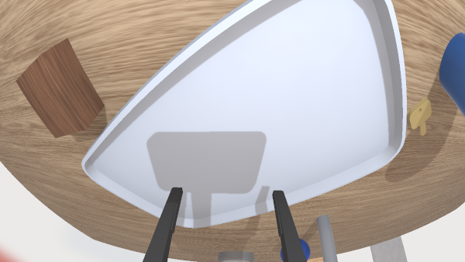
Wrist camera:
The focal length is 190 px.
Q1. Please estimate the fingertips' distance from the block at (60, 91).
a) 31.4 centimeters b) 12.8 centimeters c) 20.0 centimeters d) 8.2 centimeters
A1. b) 12.8 centimeters

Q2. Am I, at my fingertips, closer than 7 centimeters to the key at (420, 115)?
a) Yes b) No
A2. b) No

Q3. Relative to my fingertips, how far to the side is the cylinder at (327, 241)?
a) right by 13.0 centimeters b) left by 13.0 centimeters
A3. a) right by 13.0 centimeters

